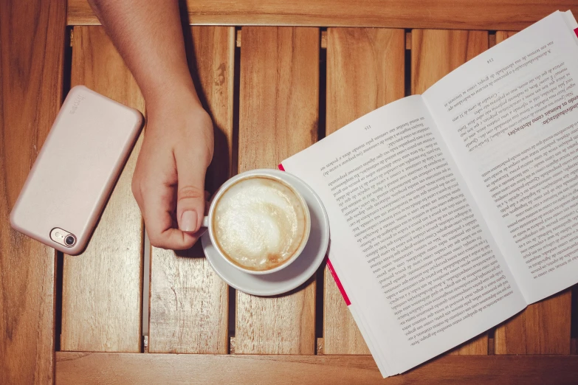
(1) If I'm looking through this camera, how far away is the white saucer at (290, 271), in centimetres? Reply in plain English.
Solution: The estimated depth of the white saucer at (290, 271) from the camera is 48.3 centimetres.
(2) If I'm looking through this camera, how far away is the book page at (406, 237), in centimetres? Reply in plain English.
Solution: The estimated depth of the book page at (406, 237) from the camera is 50.6 centimetres.
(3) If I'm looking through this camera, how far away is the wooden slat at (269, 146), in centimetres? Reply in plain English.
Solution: The estimated depth of the wooden slat at (269, 146) from the camera is 50.6 centimetres.
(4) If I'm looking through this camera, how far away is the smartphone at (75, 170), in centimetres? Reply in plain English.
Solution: The estimated depth of the smartphone at (75, 170) from the camera is 49.9 centimetres.
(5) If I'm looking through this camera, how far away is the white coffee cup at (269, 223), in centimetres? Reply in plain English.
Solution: The estimated depth of the white coffee cup at (269, 223) from the camera is 43.9 centimetres.
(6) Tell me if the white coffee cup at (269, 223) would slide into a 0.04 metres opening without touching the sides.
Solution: no
